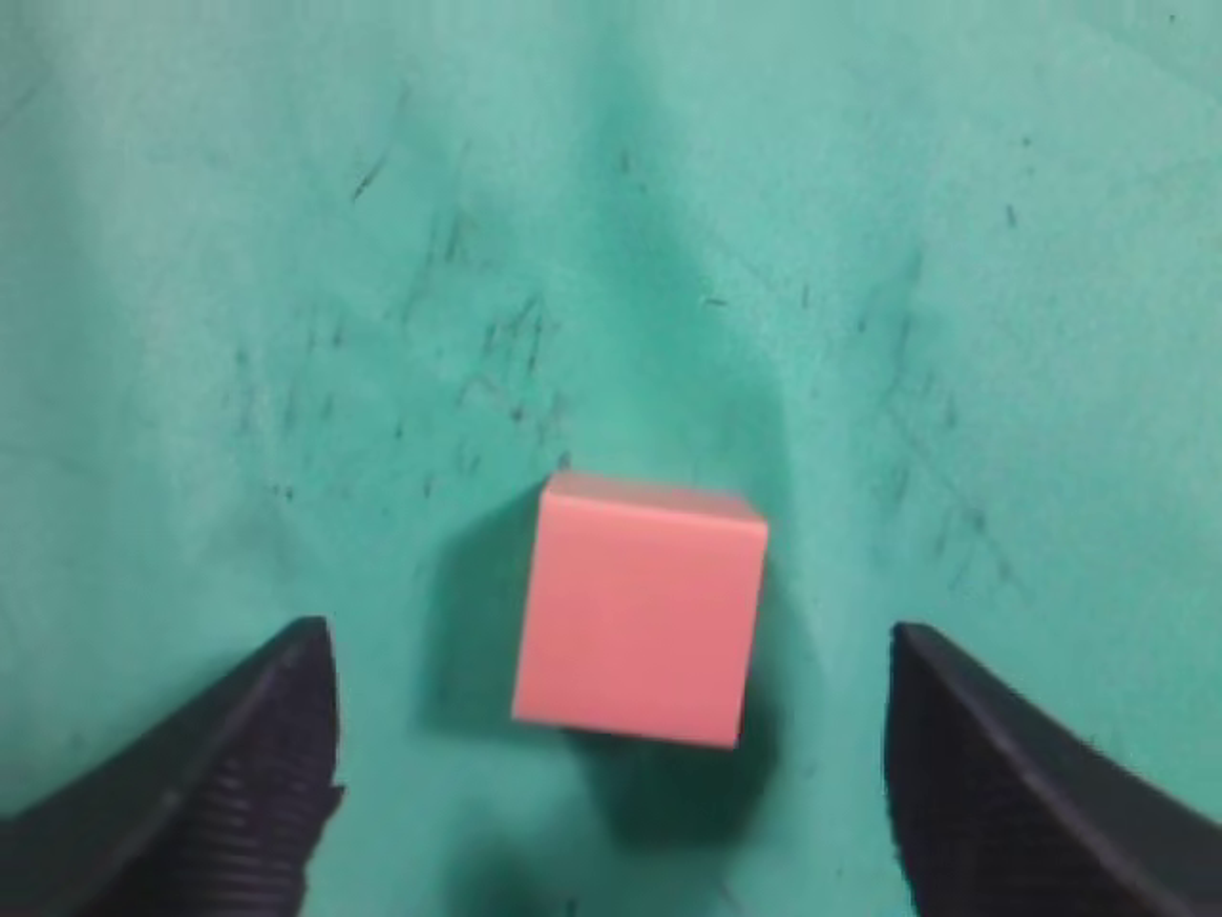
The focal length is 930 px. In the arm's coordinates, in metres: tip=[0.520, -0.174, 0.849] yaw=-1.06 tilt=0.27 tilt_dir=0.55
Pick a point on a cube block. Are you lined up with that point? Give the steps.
Cube block: pixel (640, 612)
Where the gripper would land: (606, 616)
Gap right in the image ≈ 0.005 m
Gap up in the image ≈ 0.001 m
Image right, in the arm's axes = (cos(yaw), sin(yaw)) = (cos(-1.06), sin(-1.06)) = (0.489, -0.872)
Image up, in the arm's axes = (-sin(yaw), cos(yaw)) = (0.872, 0.489)
Move = gap right * image right + gap up * image up = 0.005 * (0.489, -0.872) + 0.001 * (0.872, 0.489) = (0.003, -0.004) m
Target = tip + move = (0.520, -0.174) + (0.003, -0.004) = (0.523, -0.178) m
Distance to move = sqrt(0.003^2 + (-0.004)^2) = 0.005 m
Lined up (within 0.02 m)? 0.005 < 0.02, so yes
